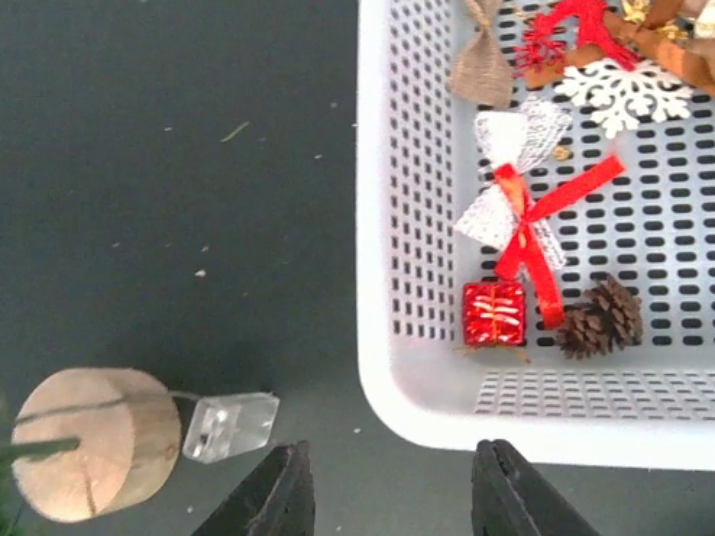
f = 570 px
The distance separating the ribbon @ (484, 76) from the fingertips is 0.311 m.
The along-axis distance from the fingertips to the white snowflake @ (621, 96) works out to 0.287 m.
In the left-right direction, the white snowflake @ (621, 96) is displaced from the claw by 0.141 m to the right.
The up/down move of the end effector in its own frame that lines it up with the white snowflake @ (621, 96) is 0.018 m up.
